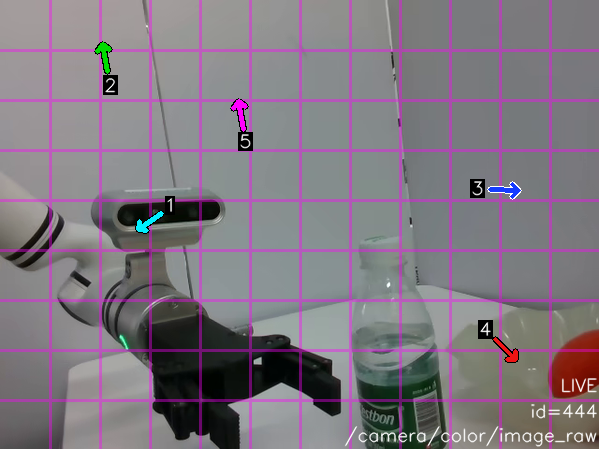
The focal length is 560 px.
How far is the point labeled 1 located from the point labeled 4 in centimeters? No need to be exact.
38
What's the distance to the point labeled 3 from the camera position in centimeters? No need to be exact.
80
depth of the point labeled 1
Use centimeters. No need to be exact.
40
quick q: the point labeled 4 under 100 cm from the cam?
Yes.
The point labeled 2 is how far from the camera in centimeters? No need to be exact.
80
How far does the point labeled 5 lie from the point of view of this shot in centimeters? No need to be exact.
89
